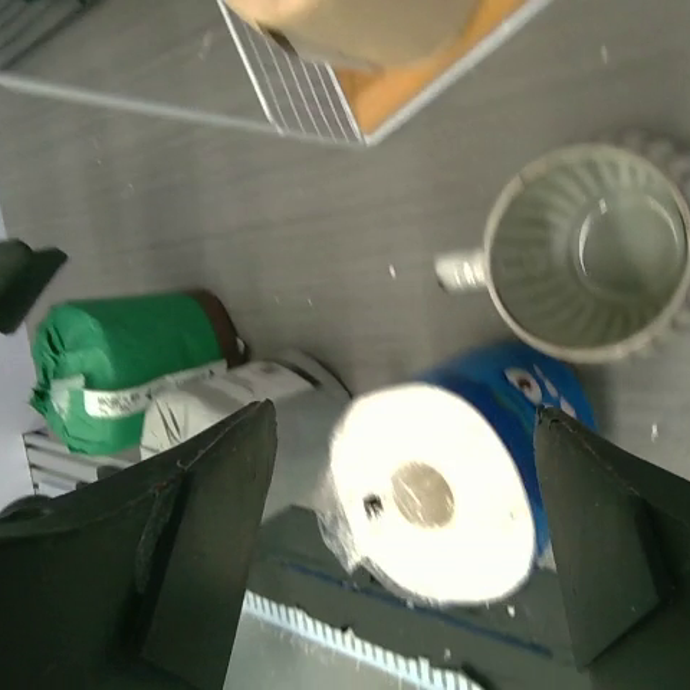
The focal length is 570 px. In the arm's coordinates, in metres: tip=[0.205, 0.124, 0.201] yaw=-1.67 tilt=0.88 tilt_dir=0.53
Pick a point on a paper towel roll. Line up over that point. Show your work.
Paper towel roll: pixel (433, 513)
Spot straight below the gripper: (562, 341)
Gap right in the image ≈ -0.043 m
Gap up in the image ≈ -0.080 m
Image right, in the arm's axes = (cos(yaw), sin(yaw)) = (cos(-1.67), sin(-1.67)) = (-0.099, -0.995)
Image up, in the arm's axes = (-sin(yaw), cos(yaw)) = (0.995, -0.099)
Move = gap right · image right + gap up · image up = -0.043 · (-0.099, -0.995) + (-0.080) · (0.995, -0.099) = (-0.075, 0.051) m
New position = tip + move = (0.205, 0.124) + (-0.075, 0.051) = (0.130, 0.175) m
Length of the move = √((-0.075)² + 0.051²) = 0.091 m
Lined up before the move (within 0.02 m)? 0.091 ≥ 0.02, so no
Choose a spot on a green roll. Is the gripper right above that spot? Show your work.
Green roll: pixel (104, 352)
Spot straight below the gripper: (562, 341)
Gap right in the image ≈ -0.307 m
Gap up in the image ≈ -0.038 m
Image right, in the arm's axes = (cos(yaw), sin(yaw)) = (cos(-1.67), sin(-1.67)) = (-0.099, -0.995)
Image up, in the arm's axes = (-sin(yaw), cos(yaw)) = (0.995, -0.099)
Move = gap right · image right + gap up · image up = -0.307 · (-0.099, -0.995) + (-0.038) · (0.995, -0.099) = (-0.007, 0.309) m
New position = tip + move = (0.205, 0.124) + (-0.007, 0.309) = (0.198, 0.433) m
Length of the move = √((-0.007)² + 0.309²) = 0.309 m
Lined up (within 0.02 m)? 0.309 ≥ 0.02, so no
